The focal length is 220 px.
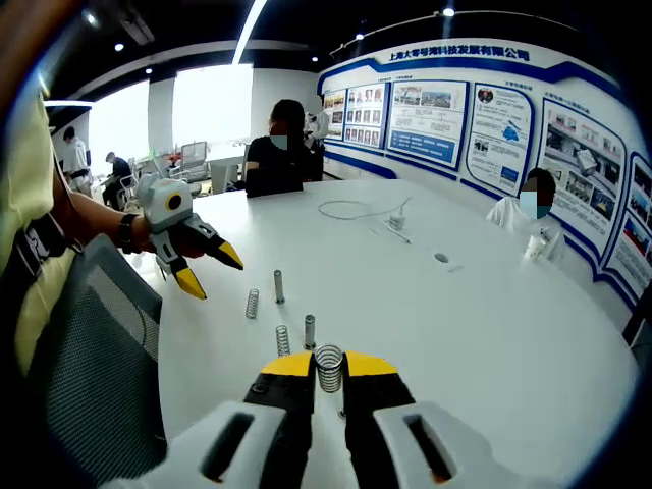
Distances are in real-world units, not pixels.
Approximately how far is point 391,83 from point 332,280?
122.72 inches

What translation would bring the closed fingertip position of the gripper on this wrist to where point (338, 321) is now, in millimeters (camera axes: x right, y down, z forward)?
(10, 40, 178)

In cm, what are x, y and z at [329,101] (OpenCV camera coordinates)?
(0.3, -309.8, 363.2)

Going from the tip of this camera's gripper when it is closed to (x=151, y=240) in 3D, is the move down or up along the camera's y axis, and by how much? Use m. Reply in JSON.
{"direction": "up", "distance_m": 0.078}

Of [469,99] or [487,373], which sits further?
[469,99]

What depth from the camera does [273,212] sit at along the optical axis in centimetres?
63.2

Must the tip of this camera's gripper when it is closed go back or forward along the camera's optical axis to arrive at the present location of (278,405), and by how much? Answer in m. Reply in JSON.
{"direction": "back", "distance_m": 0.069}

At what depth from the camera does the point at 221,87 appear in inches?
117.37

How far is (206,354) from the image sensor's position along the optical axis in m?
0.23

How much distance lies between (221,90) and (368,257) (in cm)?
476.1

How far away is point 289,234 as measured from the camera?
0.52 meters

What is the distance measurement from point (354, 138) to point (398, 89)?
4.235 ft

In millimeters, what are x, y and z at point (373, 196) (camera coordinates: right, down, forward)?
(179, -228, 842)

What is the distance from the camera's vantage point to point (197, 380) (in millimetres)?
192

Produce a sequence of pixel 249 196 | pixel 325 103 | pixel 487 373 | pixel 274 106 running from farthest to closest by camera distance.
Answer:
pixel 325 103
pixel 274 106
pixel 249 196
pixel 487 373

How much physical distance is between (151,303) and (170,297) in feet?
0.13

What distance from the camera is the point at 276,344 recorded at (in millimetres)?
259

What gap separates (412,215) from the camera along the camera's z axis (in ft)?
2.29

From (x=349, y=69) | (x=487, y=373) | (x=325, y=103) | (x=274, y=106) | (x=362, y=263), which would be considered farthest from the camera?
(x=325, y=103)

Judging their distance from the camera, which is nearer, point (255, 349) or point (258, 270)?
point (255, 349)

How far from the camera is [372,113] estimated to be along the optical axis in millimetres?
2744

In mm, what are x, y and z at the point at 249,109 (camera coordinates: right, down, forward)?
(-1673, -2973, 3533)

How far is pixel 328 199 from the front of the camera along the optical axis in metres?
0.77

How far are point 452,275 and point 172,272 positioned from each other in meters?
0.51

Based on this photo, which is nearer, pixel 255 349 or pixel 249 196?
pixel 255 349

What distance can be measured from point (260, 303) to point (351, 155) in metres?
3.70

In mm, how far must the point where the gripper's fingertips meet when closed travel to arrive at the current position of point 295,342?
160
